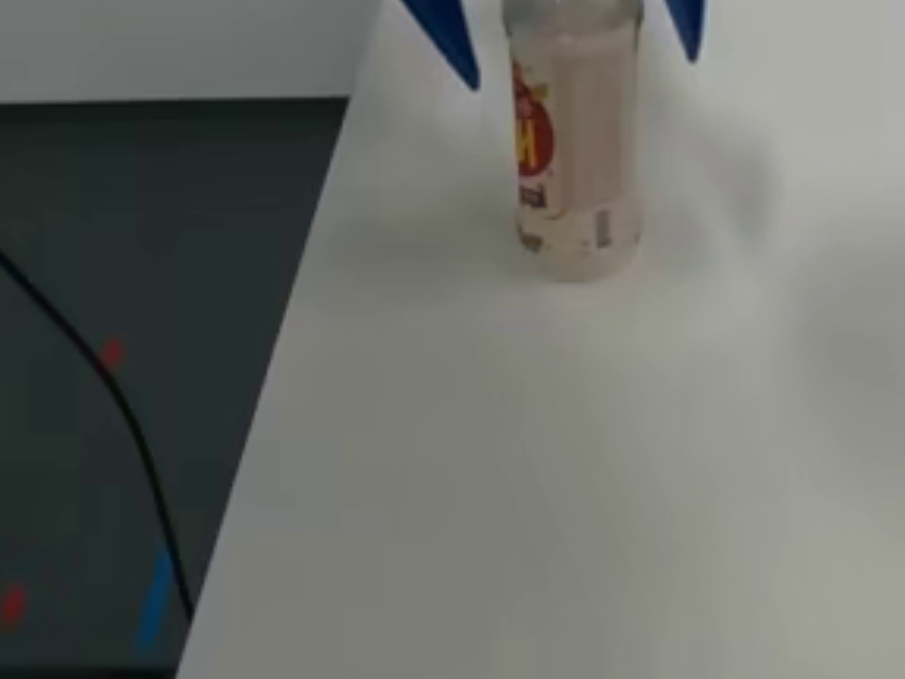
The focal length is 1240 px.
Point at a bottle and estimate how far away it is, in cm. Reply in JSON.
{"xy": [570, 11], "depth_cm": 49.3}
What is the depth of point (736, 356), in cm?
57.4
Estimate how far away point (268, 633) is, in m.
0.456
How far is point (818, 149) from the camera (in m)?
0.696
